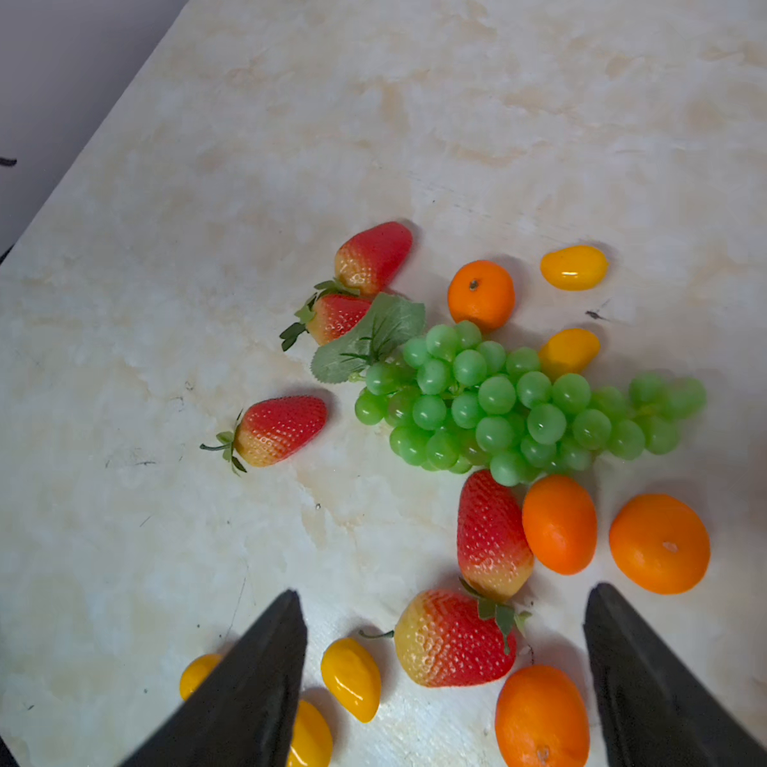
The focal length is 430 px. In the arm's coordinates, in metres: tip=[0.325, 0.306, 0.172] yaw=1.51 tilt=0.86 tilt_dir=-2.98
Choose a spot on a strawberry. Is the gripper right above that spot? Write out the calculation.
Strawberry: at (456, 637)
Spot straight below the gripper: (514, 581)
Error right in the image ≈ -0.031 m
Error up in the image ≈ -0.024 m
Image right, in the arm's axes = (cos(yaw), sin(yaw)) = (cos(1.51), sin(1.51)) = (0.061, 0.998)
Image up, in the arm's axes = (-sin(yaw), cos(yaw)) = (-0.998, 0.061)
Move = error right × image right + error up × image up = -0.031 × (0.061, 0.998) + (-0.024) × (-0.998, 0.061) = (0.022, -0.032) m
Goal = tip + move = (0.325, 0.306) + (0.022, -0.032) = (0.347, 0.274) m
Distance to move = √(0.022² + (-0.032)²) = 0.039 m
Lined up (within 0.02 m)? 0.039 ≥ 0.02, so no
